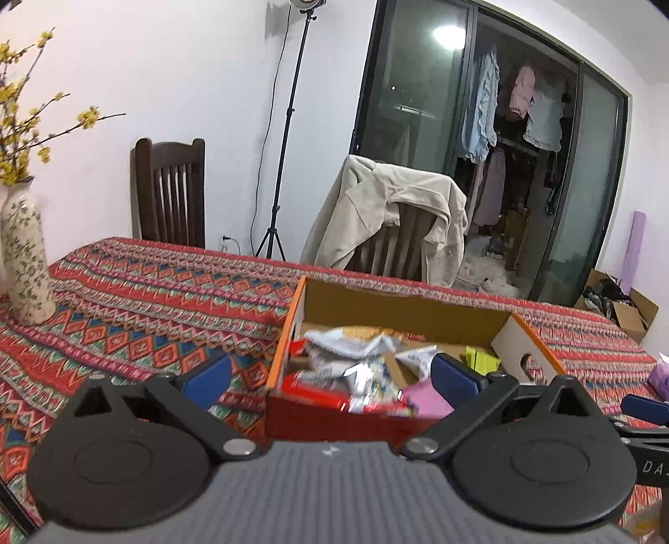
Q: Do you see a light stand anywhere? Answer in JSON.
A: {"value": true}
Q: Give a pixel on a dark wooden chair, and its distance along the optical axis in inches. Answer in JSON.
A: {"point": [172, 193], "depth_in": 33.1}
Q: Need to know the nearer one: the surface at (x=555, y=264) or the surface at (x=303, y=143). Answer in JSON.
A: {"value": "surface at (x=303, y=143)"}
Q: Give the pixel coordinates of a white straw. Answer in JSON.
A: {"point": null}
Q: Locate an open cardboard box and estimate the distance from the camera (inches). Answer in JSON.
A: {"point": [402, 308], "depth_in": 16.8}
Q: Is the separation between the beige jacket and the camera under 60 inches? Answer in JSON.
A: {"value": true}
